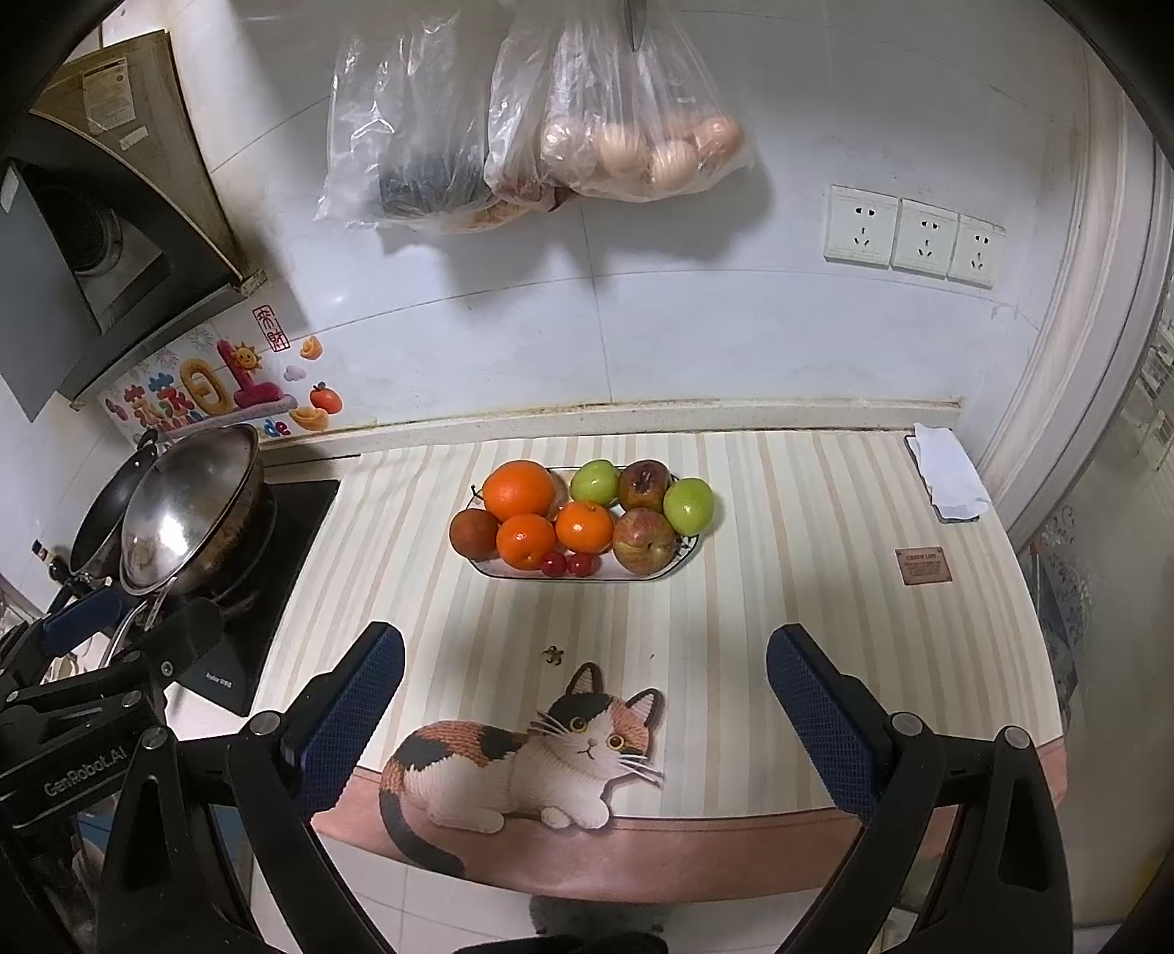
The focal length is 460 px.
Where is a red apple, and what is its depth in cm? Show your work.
Pixel: (642, 541)
Opposite edges: (620, 518), (666, 564)
Size in pixels = sqrt((666 - 620)^2 + (564 - 518)^2) = 65 px
Real size: about 6.6 cm
Distance from the camera = focal length * real size / size in pixels = 460 * 6.6 / 65 = 46.7 cm
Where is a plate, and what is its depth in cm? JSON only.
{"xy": [495, 568], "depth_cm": 49.3}
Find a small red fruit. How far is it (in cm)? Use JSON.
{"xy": [552, 564], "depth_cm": 45.7}
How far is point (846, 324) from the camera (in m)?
0.46
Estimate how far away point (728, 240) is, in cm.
40.9
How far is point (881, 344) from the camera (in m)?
0.47
